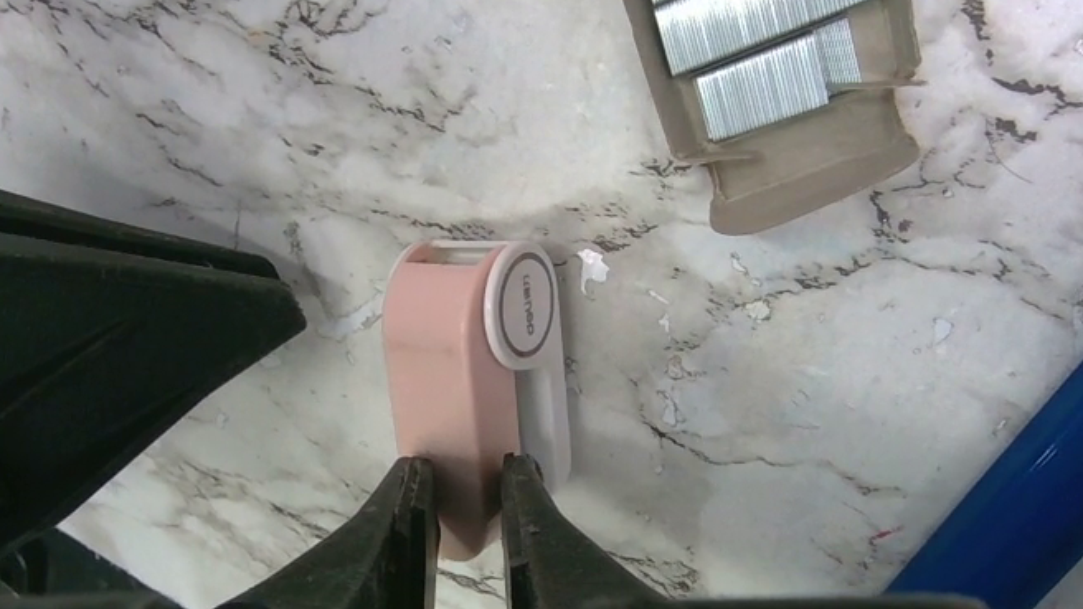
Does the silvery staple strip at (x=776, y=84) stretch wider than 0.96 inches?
No
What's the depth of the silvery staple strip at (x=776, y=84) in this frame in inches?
5 inches from the camera.
